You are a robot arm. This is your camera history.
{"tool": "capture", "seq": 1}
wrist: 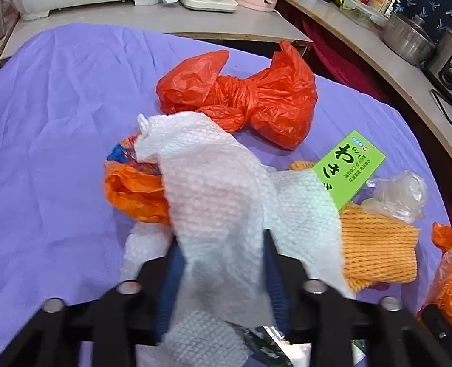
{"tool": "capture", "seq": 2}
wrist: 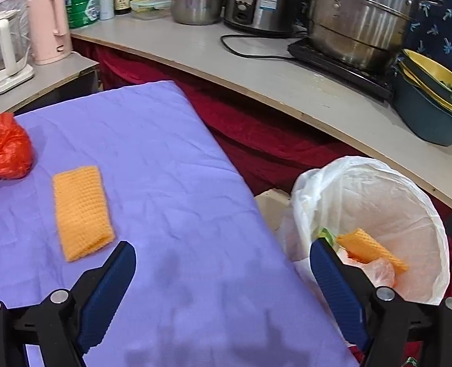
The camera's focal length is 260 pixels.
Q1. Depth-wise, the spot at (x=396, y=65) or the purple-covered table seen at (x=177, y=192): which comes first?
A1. the purple-covered table seen at (x=177, y=192)

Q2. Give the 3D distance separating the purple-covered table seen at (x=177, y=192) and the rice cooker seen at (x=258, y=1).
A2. 62.8 centimeters

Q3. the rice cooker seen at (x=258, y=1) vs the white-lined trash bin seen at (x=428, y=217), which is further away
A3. the rice cooker

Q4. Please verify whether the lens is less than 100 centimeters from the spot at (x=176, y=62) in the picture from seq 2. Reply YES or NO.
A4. YES

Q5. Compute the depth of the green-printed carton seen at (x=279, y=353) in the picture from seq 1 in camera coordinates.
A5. 11.1 centimeters

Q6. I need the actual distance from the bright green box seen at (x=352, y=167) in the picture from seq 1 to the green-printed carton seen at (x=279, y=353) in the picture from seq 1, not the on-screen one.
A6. 14.8 centimeters

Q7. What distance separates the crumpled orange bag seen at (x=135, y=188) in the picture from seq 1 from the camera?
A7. 11.6 centimeters

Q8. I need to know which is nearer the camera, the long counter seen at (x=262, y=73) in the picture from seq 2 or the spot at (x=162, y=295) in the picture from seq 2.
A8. the spot at (x=162, y=295) in the picture from seq 2

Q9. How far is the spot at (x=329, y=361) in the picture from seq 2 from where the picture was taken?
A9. 21.2 centimeters

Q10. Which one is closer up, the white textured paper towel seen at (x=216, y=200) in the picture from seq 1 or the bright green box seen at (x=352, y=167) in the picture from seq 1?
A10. the white textured paper towel

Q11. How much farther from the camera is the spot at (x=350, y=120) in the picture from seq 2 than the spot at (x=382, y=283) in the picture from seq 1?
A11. 23.2 centimeters

